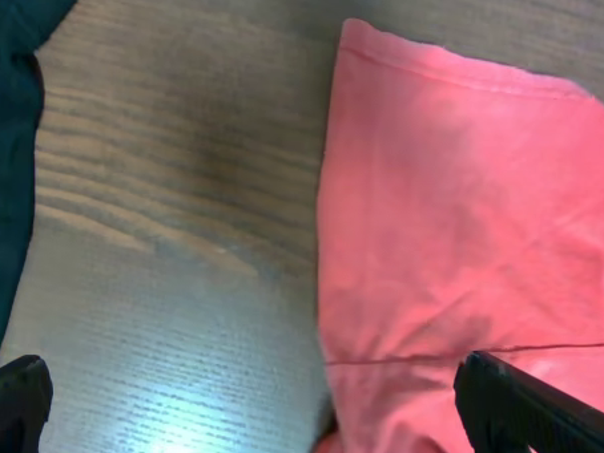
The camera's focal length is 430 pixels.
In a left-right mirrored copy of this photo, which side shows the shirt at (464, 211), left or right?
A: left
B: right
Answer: A
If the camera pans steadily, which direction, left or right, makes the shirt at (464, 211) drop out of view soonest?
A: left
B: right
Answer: A
